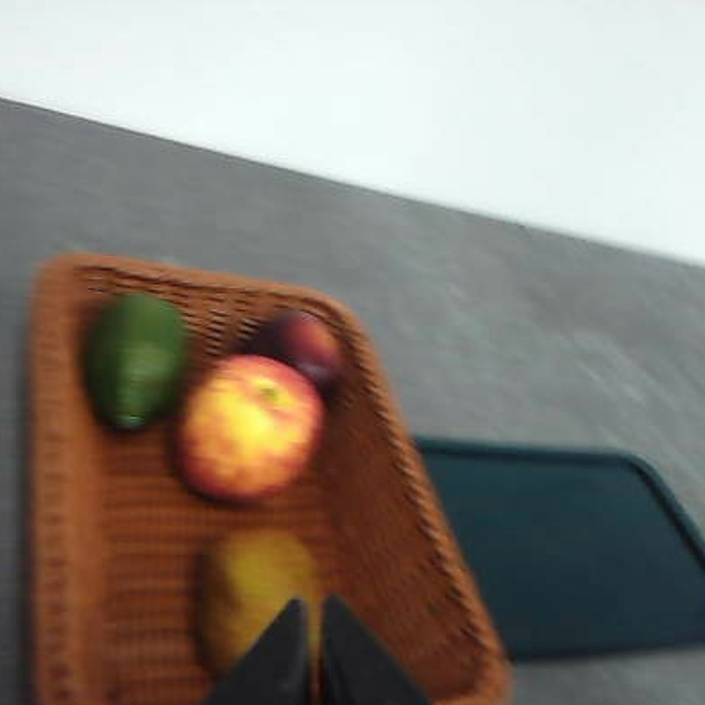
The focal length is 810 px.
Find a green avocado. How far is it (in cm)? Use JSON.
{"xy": [133, 360], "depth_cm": 41.0}
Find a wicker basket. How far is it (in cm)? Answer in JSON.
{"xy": [70, 587], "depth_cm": 30.7}
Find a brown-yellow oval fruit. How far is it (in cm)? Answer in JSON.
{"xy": [256, 598], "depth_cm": 34.0}
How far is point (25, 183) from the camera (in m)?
0.592
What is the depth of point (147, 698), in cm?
34.1
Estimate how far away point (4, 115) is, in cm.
64.6
